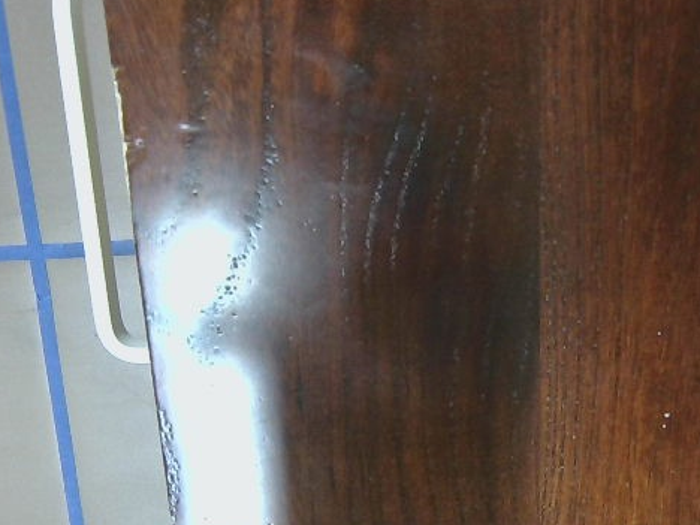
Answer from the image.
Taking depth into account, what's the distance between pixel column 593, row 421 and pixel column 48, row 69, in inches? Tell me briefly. The distance of pixel column 593, row 421 from pixel column 48, row 69 is about 15.3 inches.
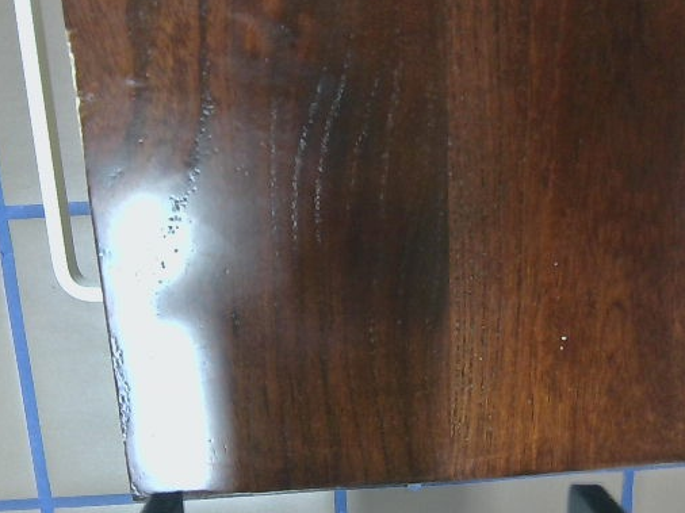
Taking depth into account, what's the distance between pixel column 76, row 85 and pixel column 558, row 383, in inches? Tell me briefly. The distance of pixel column 76, row 85 from pixel column 558, row 383 is about 9.4 inches.
